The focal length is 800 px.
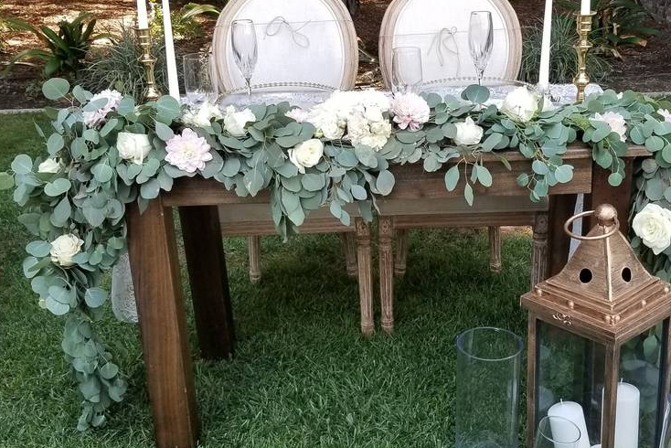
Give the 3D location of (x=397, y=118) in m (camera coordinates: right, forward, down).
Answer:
(0.13, 1.68, -0.22)

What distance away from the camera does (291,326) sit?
2728 mm

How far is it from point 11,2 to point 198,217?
22.4ft

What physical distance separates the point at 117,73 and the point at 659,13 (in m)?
4.07

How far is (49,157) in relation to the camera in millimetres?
1786

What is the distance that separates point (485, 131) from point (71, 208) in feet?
2.99

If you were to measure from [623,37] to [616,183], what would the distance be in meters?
4.88

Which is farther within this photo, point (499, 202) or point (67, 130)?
point (499, 202)

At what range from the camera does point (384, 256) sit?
2603mm

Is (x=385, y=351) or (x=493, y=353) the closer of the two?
(x=493, y=353)

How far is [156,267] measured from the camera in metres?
1.85

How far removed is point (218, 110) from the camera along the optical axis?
1.77 meters

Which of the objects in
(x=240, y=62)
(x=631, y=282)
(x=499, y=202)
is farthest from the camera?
(x=499, y=202)

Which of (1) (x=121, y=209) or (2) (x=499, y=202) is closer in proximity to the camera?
(1) (x=121, y=209)

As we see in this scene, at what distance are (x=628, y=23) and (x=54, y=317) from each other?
4.97 meters

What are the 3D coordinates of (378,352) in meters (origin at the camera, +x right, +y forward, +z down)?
(0.14, 2.54, 0.41)

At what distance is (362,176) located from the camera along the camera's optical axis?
1712mm

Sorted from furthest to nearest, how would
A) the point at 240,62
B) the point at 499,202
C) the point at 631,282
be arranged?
the point at 499,202 → the point at 240,62 → the point at 631,282

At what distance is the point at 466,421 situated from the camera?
1.84 m

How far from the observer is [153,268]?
1.85 meters

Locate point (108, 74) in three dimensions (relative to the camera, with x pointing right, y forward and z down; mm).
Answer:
(-1547, 5488, -1017)

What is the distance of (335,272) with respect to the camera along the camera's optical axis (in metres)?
3.20

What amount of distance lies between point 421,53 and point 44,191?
3.57 ft
